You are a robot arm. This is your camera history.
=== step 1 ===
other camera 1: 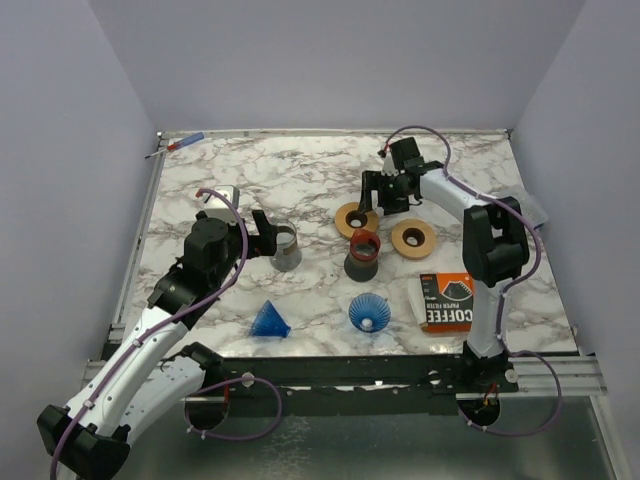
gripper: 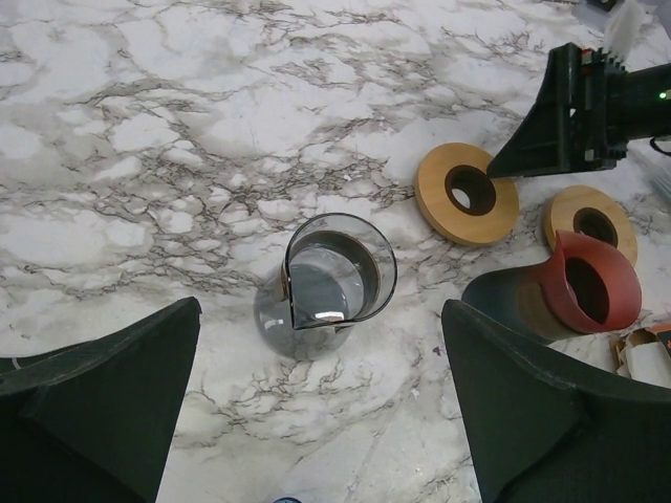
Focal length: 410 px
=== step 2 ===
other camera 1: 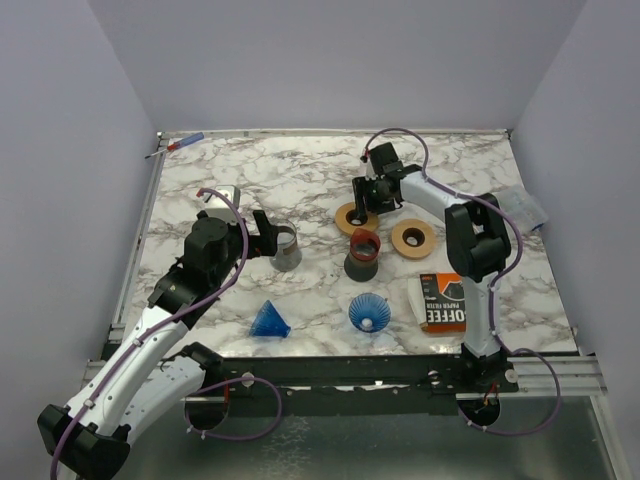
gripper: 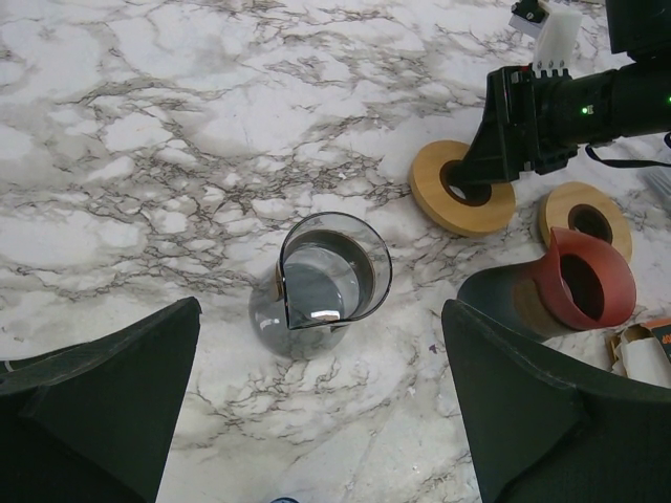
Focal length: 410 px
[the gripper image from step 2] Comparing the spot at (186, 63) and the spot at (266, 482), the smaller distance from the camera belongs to the spot at (266, 482).
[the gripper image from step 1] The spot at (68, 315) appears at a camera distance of 32 cm.
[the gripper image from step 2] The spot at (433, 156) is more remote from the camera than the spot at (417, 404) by 7 cm.
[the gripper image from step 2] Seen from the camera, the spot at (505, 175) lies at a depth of 38 cm.
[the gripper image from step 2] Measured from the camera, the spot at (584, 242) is 33 cm away.
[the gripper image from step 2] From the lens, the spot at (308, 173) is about 42 cm away.
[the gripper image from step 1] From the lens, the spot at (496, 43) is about 57 cm away.
